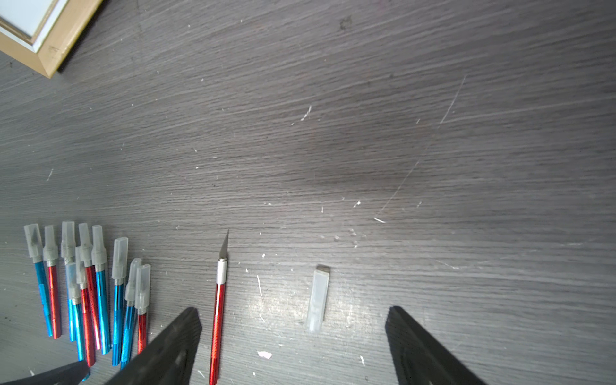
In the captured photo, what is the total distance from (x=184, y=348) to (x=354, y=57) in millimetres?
173

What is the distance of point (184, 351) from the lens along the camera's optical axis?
0.07m

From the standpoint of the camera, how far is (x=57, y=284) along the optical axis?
27.6 centimetres

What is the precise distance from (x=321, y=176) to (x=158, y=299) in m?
0.22

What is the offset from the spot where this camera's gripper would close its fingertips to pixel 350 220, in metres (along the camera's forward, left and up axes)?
(0.061, -0.038, 0.032)

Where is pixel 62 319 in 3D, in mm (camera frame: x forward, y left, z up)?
(281, 309, -153)

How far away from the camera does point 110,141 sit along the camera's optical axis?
0.783 feet

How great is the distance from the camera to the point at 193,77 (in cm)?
19.4

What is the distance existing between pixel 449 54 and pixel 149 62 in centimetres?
25.3

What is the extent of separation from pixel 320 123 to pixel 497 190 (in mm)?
116

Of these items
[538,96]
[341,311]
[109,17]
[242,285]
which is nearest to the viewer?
[538,96]

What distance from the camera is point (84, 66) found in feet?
0.80

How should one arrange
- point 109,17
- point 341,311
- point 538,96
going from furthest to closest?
point 109,17
point 341,311
point 538,96

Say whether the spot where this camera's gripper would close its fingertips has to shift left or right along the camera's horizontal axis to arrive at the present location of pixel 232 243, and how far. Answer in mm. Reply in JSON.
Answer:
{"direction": "left", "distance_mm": 59}

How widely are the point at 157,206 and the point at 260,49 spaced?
0.568 feet

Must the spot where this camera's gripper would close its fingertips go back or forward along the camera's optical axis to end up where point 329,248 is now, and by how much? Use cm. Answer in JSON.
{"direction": "forward", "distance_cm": 6.8}

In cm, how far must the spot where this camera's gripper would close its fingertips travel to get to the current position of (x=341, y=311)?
8.2

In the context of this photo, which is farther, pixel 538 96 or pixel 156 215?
pixel 156 215

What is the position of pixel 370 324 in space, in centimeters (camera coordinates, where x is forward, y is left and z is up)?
(15.6, -5.3, -8.9)

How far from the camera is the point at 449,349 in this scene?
0.14m

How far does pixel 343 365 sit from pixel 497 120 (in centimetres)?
18.7

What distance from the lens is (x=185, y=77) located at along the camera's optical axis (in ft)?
0.65

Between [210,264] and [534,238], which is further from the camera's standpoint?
[210,264]

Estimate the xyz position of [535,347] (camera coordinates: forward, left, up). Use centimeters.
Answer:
(12.5, -13.8, -8.3)

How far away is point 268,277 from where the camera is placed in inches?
7.20

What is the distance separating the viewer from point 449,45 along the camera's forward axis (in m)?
0.13

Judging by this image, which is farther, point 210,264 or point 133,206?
point 133,206
